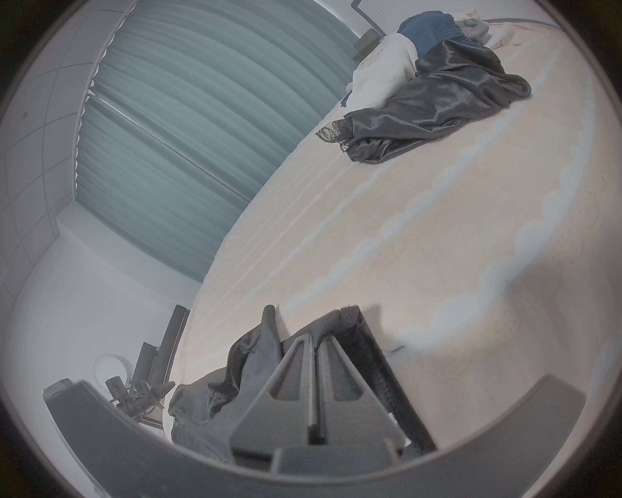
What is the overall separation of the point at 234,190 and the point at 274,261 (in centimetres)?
153.0

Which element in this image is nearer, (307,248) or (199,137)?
(307,248)

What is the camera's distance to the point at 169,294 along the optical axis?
1861 millimetres

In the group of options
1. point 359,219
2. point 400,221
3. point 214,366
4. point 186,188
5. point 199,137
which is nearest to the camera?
point 400,221

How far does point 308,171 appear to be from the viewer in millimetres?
408

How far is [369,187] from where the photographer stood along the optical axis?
17.4 centimetres

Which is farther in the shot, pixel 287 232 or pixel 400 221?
pixel 287 232

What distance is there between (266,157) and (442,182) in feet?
5.04

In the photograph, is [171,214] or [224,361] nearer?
[224,361]

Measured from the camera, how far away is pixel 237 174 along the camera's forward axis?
55.65 inches

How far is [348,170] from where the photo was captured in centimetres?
23.6

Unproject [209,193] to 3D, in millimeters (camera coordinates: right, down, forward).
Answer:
(-1023, -572, 1495)

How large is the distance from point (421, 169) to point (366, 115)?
10.0 centimetres

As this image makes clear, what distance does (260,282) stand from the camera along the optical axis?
27.2 centimetres

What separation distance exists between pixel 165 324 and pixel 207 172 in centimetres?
195.1

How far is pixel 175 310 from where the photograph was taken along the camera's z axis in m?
1.82

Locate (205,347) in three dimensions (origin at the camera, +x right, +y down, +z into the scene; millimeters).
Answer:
(-278, 256, 360)

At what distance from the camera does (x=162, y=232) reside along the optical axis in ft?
5.47

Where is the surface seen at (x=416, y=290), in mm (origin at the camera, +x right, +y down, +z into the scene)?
(63, 24, 89)

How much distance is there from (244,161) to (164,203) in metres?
1.07

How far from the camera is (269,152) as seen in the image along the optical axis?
1317 mm

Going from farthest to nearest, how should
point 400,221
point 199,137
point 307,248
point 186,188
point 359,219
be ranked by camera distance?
point 186,188 > point 199,137 > point 307,248 > point 359,219 > point 400,221

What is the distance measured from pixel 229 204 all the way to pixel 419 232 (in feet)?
5.90
